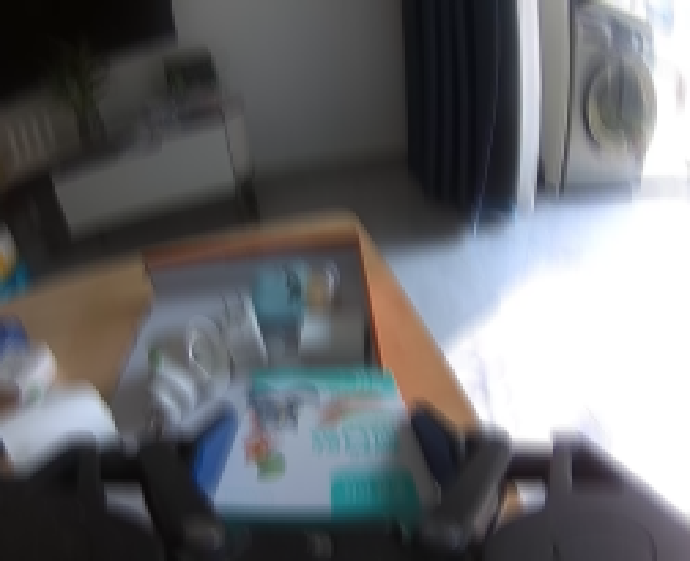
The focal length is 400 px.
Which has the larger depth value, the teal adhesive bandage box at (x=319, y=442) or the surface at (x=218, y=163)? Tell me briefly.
It's the surface at (x=218, y=163).

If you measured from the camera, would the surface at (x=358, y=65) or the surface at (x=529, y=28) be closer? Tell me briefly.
The closer one is the surface at (x=529, y=28).

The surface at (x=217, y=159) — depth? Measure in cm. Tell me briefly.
Estimated at 114.8 cm.

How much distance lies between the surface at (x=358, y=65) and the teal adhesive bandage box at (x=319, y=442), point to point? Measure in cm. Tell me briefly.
Best guess: 165.6 cm.

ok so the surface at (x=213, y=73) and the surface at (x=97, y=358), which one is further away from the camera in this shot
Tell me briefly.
My answer is the surface at (x=213, y=73).

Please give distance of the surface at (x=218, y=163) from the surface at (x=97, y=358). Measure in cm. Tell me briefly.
Around 94.2 cm.

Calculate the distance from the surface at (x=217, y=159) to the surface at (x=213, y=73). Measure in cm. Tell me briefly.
I get 44.3 cm.

